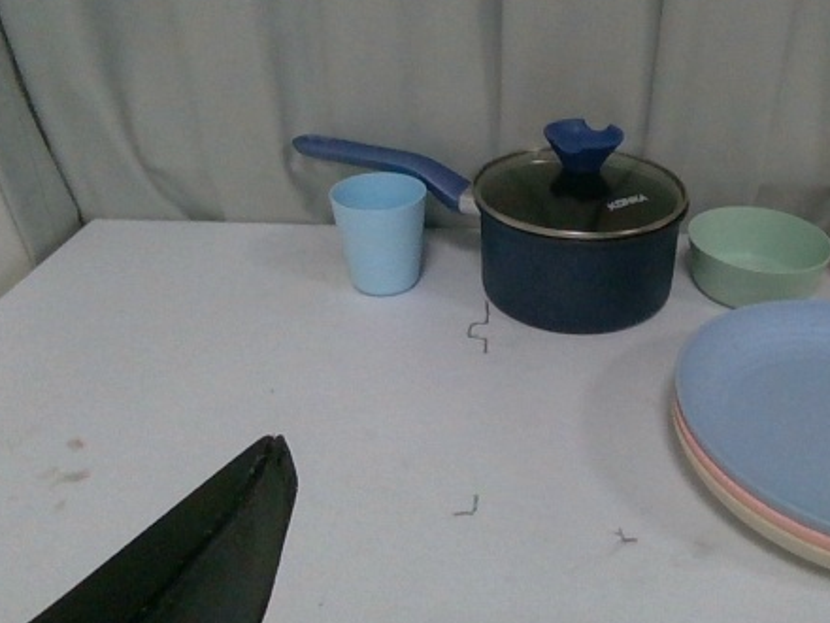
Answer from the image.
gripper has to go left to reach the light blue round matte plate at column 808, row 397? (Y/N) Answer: N.
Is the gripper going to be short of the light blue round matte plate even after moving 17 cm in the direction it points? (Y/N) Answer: Y.
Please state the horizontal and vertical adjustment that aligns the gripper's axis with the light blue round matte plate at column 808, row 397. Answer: 18.8 cm right, 24.8 cm down.
